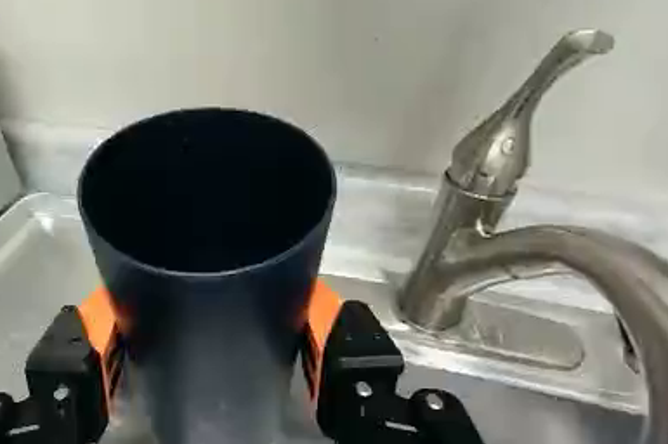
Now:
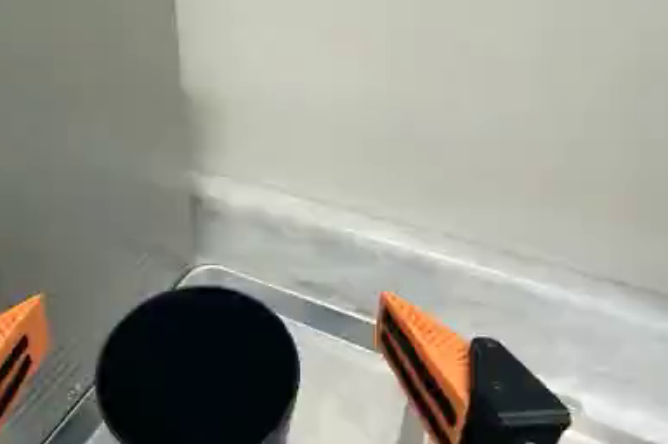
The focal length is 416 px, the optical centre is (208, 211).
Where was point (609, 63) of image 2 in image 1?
[233, 6]
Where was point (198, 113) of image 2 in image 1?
[4, 70]
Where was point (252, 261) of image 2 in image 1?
[68, 186]
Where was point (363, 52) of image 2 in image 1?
[98, 11]
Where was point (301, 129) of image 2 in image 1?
[78, 74]
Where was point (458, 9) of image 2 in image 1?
out of view
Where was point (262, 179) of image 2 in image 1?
[65, 119]
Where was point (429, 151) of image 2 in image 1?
[160, 81]
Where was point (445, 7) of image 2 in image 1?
out of view
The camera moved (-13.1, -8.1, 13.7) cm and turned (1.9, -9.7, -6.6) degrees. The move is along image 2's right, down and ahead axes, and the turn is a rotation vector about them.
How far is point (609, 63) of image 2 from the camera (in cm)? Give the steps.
Same point in image 1: (233, 6)
Lens distortion: too large to triangulate
Estimated depth: about 24.2 cm
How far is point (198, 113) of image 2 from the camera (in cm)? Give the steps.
Same point in image 1: (4, 70)
Lens distortion: small
Corrected for the turn = (4, 70) rotated by (-1.9, 9.7, 6.6) degrees = (102, 76)
Shift in x = 102 - 198 = -96 px
Pixels from centre = 102 - 208 = -106 px
Depth = (focal length * move right - pixels from centre * move ahead) / shift = (416 * (-13.1) - (-106) * 13.7) / (-96) = (-5449.6 - (-1452.2)) / (-96) = -3997.4 / (-96) = 41.6 cm
